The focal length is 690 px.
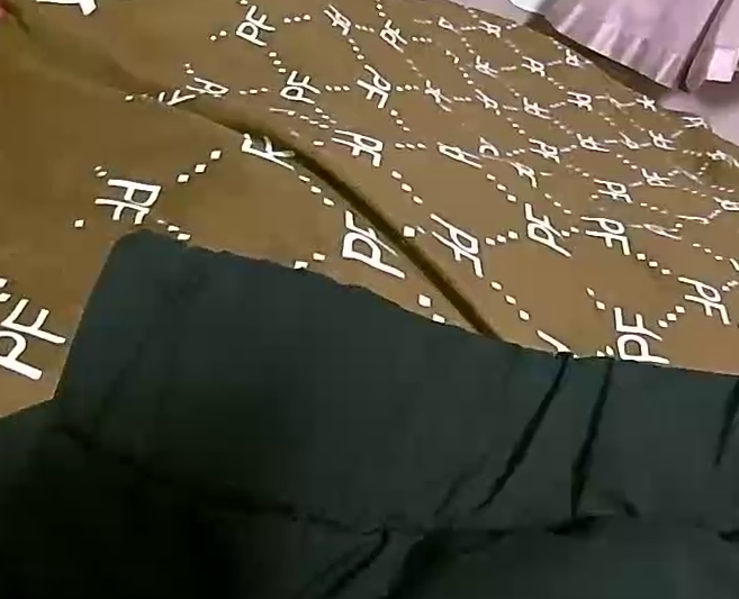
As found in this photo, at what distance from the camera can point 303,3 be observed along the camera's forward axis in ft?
1.551

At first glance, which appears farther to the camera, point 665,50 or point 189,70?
point 665,50

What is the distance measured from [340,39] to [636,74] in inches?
18.36

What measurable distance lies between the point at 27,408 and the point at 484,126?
0.415 m

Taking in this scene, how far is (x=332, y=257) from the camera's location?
236 millimetres

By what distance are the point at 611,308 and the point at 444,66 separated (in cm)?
32.3

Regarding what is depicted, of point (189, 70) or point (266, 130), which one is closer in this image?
point (266, 130)

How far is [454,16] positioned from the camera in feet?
2.169

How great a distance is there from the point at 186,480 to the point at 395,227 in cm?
14.3

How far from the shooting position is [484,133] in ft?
1.614

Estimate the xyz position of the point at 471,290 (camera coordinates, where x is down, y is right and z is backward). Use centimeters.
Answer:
(-0.3, 3.7, -25.1)

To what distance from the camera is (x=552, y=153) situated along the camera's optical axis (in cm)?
50.7

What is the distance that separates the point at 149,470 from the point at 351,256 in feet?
0.381

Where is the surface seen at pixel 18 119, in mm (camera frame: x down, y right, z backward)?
(-96, -179, -306)

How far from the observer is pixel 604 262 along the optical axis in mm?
321

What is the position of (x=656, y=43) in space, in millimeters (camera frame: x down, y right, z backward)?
(-319, 313, -729)

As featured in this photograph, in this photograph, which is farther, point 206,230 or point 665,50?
point 665,50

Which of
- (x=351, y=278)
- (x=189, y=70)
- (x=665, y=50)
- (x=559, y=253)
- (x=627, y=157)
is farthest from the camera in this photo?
(x=665, y=50)

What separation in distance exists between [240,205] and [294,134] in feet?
0.175

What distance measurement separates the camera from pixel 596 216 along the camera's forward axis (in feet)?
1.293

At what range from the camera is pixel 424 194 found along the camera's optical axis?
0.295 metres

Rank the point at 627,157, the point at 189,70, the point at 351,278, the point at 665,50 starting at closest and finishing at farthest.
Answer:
1. the point at 351,278
2. the point at 189,70
3. the point at 627,157
4. the point at 665,50

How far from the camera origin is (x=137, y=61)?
15.32 inches
